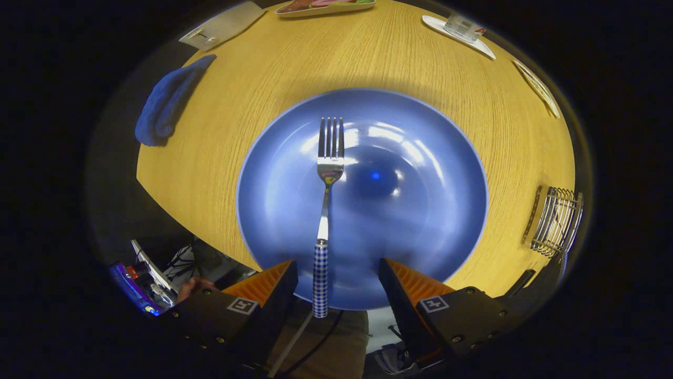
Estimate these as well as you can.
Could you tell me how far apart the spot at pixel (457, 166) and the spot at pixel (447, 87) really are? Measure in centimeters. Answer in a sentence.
distance from the spot at pixel (457, 166) to the spot at pixel (447, 87) is roughly 10.4 centimetres
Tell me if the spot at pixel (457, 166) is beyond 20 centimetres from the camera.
no
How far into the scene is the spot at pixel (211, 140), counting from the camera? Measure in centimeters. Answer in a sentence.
The distance from the camera to the spot at pixel (211, 140) is 15.5 centimetres.
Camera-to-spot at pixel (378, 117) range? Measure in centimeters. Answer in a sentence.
The spot at pixel (378, 117) lies at roughly 12.4 centimetres from the camera.
